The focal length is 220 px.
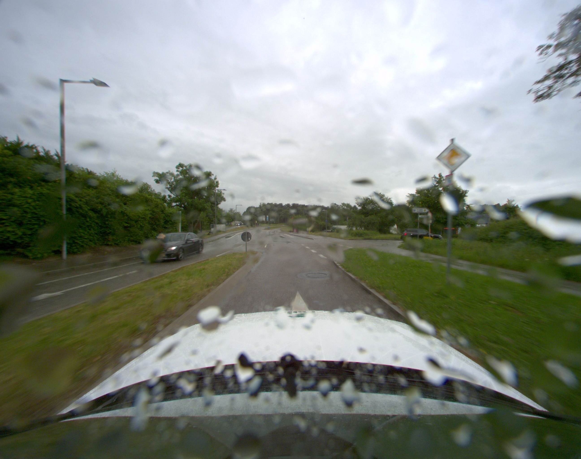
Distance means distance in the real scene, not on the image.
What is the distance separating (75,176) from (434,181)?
4022cm

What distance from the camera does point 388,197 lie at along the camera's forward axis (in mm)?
39076

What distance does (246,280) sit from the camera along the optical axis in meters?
6.51

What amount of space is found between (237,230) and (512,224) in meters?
67.3

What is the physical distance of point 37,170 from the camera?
986 centimetres

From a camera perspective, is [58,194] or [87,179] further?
[87,179]

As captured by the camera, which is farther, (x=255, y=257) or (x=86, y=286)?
(x=255, y=257)

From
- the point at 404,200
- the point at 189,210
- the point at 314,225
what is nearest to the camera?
the point at 404,200

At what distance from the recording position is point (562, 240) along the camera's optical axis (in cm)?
817

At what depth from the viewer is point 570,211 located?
374 inches

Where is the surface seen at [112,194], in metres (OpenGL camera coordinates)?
(-11.72, 2.16, -14.03)

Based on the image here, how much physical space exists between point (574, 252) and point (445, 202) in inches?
1022

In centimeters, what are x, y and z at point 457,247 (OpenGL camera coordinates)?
(828, -97, -1105)

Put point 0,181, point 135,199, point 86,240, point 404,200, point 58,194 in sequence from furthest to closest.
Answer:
point 404,200 > point 135,199 > point 86,240 > point 58,194 > point 0,181

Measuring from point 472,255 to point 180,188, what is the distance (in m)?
38.4

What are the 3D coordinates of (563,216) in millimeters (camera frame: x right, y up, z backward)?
(11796, 514, -9534)

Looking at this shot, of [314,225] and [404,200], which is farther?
[314,225]

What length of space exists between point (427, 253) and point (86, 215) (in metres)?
17.7

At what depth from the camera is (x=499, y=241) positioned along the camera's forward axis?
34.1ft

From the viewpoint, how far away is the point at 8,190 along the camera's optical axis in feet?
28.6

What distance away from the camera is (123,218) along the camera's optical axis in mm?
13821

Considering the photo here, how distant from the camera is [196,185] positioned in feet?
116

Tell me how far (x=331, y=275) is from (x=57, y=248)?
1227 centimetres
